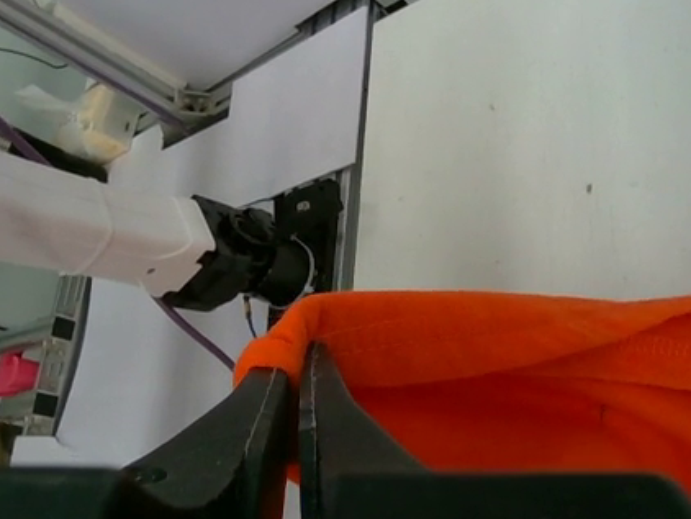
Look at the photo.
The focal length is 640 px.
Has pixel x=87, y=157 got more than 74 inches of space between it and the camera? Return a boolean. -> False
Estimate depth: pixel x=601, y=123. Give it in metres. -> 0.454
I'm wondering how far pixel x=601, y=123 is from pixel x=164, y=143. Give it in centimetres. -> 61.8
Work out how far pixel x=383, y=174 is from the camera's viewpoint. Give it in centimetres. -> 58.2
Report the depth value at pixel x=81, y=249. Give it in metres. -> 0.404
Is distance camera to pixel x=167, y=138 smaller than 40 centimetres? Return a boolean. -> False
